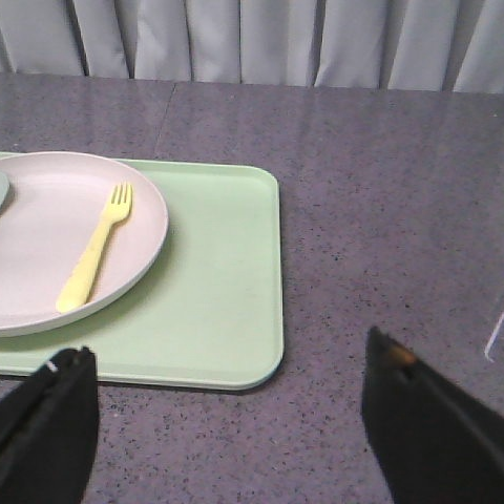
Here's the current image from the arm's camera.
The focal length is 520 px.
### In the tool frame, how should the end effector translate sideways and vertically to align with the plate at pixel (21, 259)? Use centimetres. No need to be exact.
Move the gripper 17 centimetres left and 10 centimetres down.

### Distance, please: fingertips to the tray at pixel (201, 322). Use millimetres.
I'd put it at 266 millimetres.

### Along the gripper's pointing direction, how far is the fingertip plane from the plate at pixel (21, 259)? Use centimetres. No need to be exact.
Estimated 30 centimetres.

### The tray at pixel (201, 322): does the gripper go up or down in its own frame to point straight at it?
For pointing at the tray at pixel (201, 322), the required vertical shift in gripper coordinates is down.

